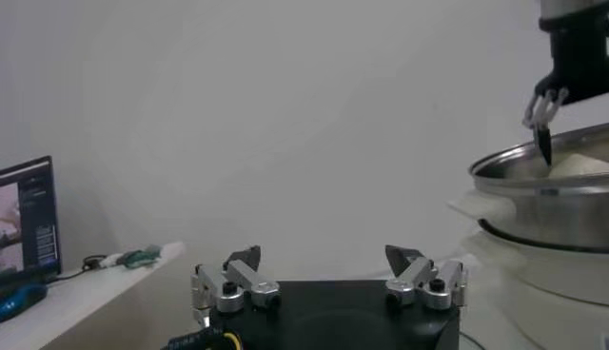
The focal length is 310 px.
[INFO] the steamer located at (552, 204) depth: 29.8 centimeters
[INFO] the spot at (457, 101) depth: 64.2 centimeters
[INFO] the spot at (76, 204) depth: 73.6 centimeters
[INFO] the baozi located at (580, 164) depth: 41.2 centimeters
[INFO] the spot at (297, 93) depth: 66.7 centimeters
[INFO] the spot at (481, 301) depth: 48.3 centimeters
